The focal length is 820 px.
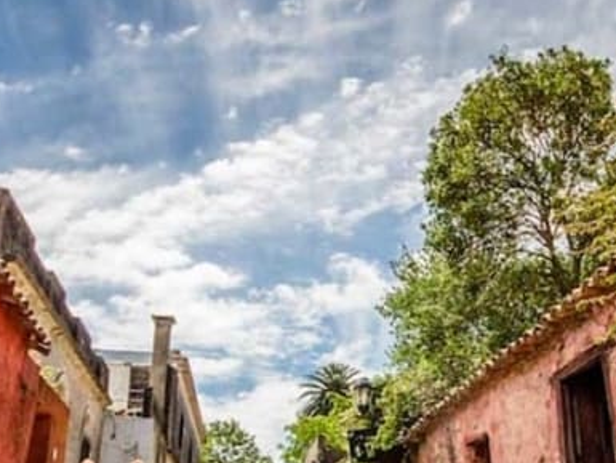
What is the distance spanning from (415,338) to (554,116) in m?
6.51

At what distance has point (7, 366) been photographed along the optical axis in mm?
9627

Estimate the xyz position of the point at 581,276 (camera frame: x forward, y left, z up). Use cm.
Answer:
(1874, -644, -106)

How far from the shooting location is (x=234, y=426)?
62007mm

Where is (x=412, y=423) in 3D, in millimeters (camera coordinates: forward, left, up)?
(16195, -2128, -3870)

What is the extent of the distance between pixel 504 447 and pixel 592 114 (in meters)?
11.0

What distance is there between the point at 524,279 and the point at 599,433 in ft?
34.2

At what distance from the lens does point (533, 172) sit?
1969cm

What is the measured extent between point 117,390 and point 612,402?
776 inches

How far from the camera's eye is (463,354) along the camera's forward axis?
64.2 feet

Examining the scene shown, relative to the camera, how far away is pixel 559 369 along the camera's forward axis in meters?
9.32

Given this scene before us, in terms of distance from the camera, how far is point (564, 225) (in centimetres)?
750

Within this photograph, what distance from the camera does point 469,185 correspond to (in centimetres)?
2005

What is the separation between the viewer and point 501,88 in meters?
19.8

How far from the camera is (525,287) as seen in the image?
19.5 metres

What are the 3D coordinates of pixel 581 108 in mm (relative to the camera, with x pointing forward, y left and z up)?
(19373, -6600, 2935)

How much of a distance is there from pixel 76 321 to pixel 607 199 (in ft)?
44.2

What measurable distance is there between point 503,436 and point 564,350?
2.35 metres
